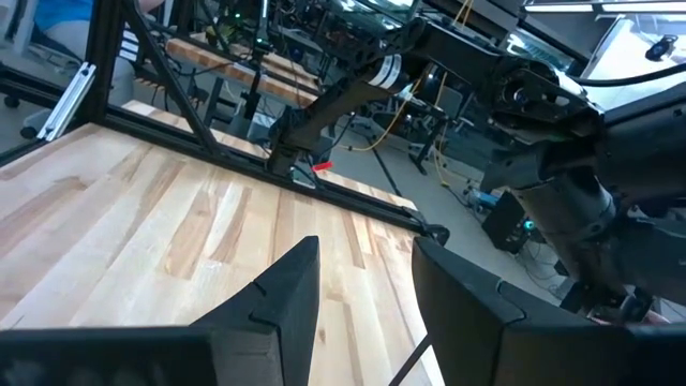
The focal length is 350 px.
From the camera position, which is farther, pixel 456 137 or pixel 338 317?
pixel 456 137

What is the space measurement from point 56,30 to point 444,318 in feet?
8.899

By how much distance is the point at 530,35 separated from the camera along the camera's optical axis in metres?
4.584

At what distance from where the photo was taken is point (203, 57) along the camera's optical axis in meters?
1.663

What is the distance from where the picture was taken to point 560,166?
0.845 feet

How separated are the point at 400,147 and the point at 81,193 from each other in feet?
15.318

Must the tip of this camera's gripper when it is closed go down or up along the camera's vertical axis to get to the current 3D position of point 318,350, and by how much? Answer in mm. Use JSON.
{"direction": "down", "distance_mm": 169}

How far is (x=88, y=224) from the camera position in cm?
43.1

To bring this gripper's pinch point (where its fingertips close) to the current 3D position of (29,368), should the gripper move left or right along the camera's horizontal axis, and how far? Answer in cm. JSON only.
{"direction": "left", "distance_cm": 4.2}

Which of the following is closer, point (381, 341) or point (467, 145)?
point (381, 341)

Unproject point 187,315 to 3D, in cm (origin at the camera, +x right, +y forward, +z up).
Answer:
(-16.7, 37.7, -13.6)

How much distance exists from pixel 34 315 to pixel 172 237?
0.176m

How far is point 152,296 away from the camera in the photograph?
1.250ft

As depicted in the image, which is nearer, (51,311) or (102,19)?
(51,311)

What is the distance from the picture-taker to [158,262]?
42.7cm

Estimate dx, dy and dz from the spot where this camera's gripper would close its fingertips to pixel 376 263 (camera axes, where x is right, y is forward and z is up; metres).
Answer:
(0.054, 0.528, -0.113)

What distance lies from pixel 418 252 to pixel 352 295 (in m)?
0.446

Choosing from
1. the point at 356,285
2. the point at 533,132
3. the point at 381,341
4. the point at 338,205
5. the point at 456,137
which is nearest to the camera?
the point at 533,132

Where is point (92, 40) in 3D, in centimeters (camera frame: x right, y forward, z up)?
(-43.0, 59.9, 26.0)

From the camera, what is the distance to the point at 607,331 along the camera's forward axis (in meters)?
0.041

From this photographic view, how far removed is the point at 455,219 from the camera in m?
3.674

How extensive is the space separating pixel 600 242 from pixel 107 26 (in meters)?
0.750

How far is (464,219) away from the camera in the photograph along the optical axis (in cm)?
380.3

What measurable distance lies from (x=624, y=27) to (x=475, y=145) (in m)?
2.227

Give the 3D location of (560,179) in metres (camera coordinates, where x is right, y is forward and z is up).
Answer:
(0.159, 0.253, 0.008)

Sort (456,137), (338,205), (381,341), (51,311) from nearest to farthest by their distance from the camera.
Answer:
(51,311) → (381,341) → (338,205) → (456,137)

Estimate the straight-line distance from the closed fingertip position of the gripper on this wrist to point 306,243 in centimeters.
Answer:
2.4
